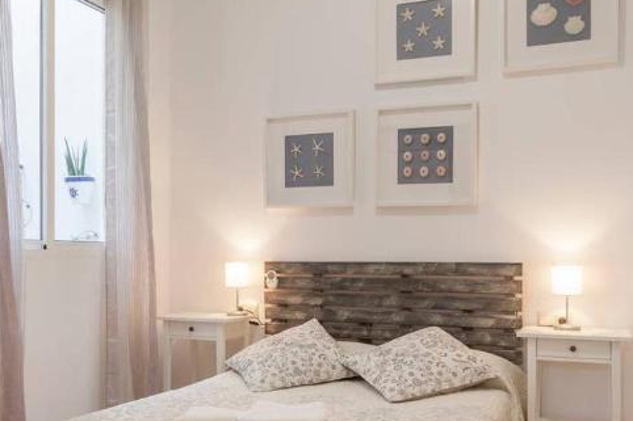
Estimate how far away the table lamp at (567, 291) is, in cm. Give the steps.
Opposite edges: (566, 264), (566, 329)
Real size ≈ 31.1 cm
Size in the image = 329 − 264 = 65 px
Focal length ≈ 710 px
Depth = focal length × real size / size in the image = 710 × 31.1 / 65 = 339.7 cm
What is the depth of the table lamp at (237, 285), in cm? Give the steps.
Opposite edges: (237, 260), (237, 313)
Real size ≈ 30.2 cm
Size in the image = 313 − 260 = 53 px
Depth = focal length × real size / size in the image = 710 × 30.2 / 53 = 404.6 cm
